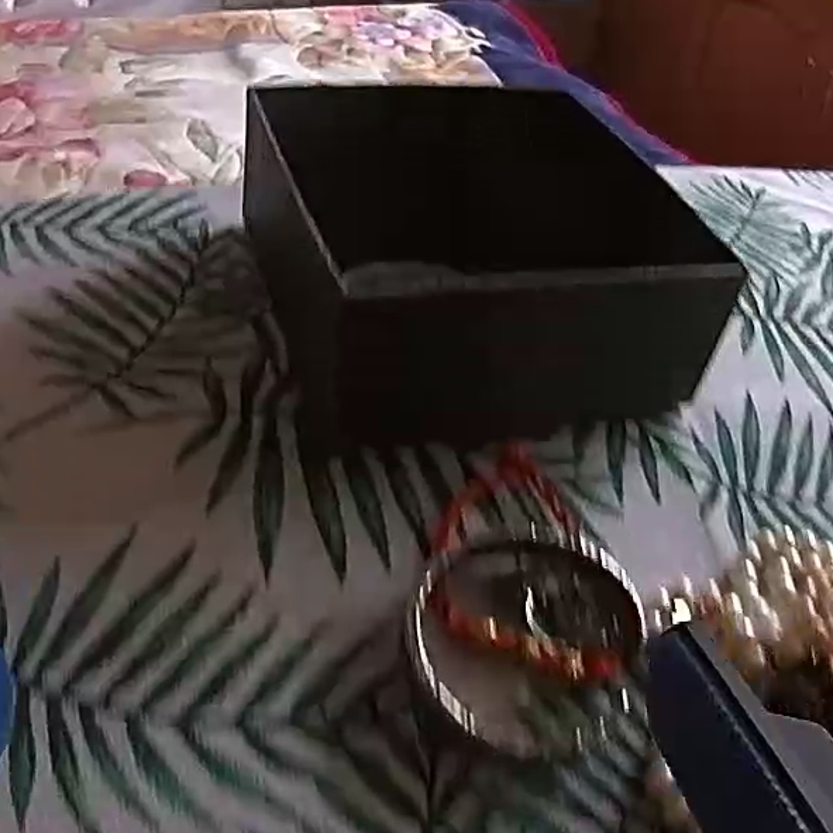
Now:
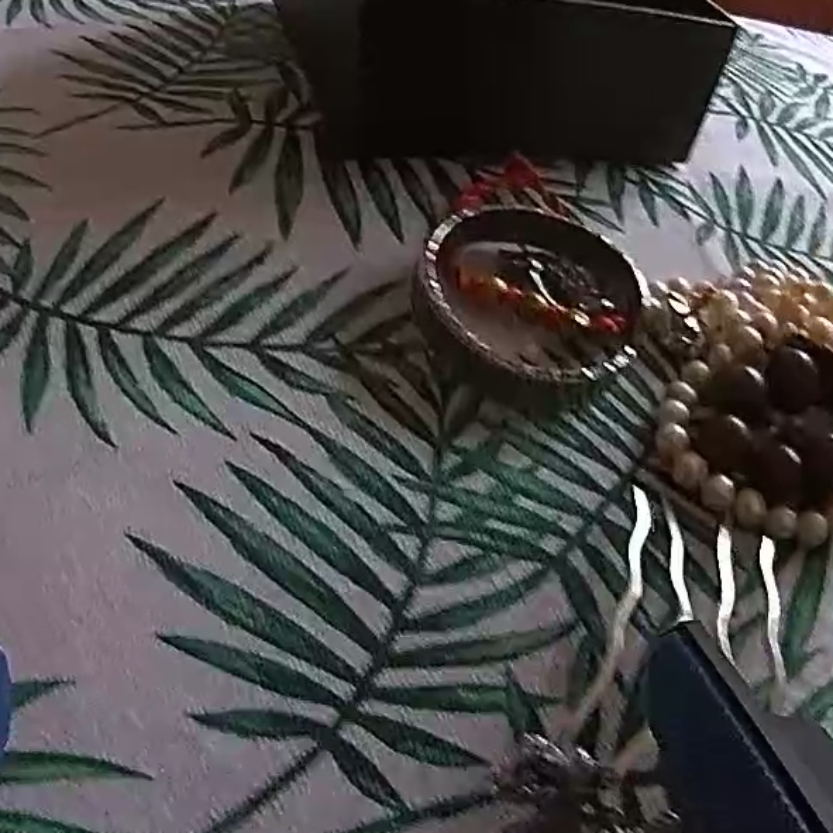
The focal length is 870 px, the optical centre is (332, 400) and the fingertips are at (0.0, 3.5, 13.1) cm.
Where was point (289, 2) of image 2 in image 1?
[263, 235]
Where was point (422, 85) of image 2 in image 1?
[404, 386]
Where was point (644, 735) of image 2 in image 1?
out of view
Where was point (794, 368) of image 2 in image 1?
[794, 695]
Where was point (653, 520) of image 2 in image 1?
out of view
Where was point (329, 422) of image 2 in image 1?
[318, 811]
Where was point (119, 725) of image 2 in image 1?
out of view
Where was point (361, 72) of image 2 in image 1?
[339, 381]
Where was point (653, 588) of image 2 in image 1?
out of view
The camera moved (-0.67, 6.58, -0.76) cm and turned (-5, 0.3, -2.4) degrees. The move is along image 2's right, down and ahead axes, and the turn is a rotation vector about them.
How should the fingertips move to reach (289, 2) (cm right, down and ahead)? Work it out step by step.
Same point in image 1: (263, 235)
Lens distortion: too large to triangulate
Depth by eye ≈ 29.3 cm
Right of the camera ≈ -1.6 cm
Down from the camera ≈ -14.5 cm
Offset = (right, down, depth) - fingertips = (-1.6, -14.5, 29.3) - (0.0, 3.5, 13.1) = (-1.6, -18.0, 16.2) cm
If I closed now, would that point be between the fingertips? no
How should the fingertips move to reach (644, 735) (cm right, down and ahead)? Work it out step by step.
Same point in image 1: out of view, so can't triangulate
Depth by eye ≈ 14.0 cm
Right of the camera ≈ 5.6 cm
Down from the camera ≈ 6.0 cm
Offset = (right, down, depth) - fingertips = (5.6, 6.0, 14.0) - (0.0, 3.5, 13.1) = (5.6, 2.5, 0.9) cm
If I closed now, would that point be between the fingertips? no
